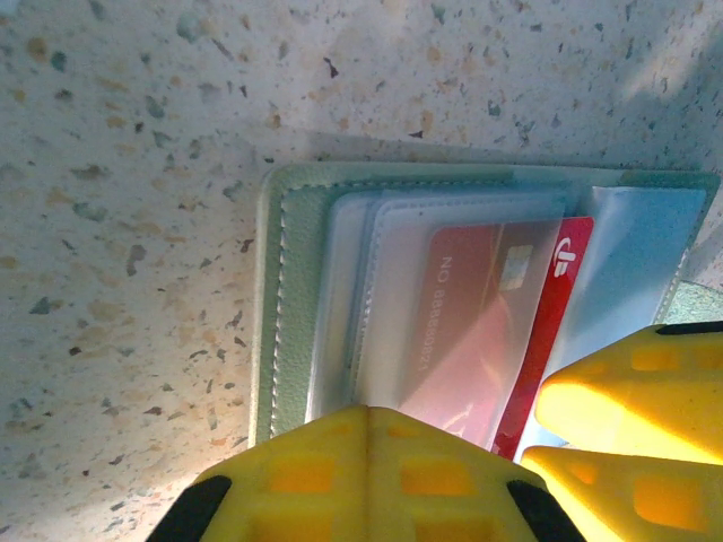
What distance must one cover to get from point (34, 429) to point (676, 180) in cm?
17.6

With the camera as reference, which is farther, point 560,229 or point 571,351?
point 571,351

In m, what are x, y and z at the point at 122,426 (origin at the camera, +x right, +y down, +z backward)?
(-0.042, 0.027, -0.076)

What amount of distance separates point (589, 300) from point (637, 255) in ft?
0.075

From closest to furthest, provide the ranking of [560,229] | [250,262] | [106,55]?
1. [106,55]
2. [250,262]
3. [560,229]

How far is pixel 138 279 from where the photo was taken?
68 mm

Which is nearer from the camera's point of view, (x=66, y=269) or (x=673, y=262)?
(x=66, y=269)

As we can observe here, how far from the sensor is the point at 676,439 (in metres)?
0.105

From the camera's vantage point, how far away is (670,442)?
0.106 meters

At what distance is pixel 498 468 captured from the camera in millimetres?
66

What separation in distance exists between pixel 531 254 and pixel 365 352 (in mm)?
46

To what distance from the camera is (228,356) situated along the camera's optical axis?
0.269ft

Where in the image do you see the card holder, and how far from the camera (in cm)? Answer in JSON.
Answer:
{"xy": [292, 294], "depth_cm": 8.1}

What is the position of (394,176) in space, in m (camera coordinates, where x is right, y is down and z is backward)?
(0.006, -0.018, -0.084)

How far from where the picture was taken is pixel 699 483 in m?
0.078

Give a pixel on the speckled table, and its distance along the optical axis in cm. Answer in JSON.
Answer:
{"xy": [137, 225], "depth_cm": 6.5}

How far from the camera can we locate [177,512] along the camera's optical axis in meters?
0.056

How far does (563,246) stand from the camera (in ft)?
0.357
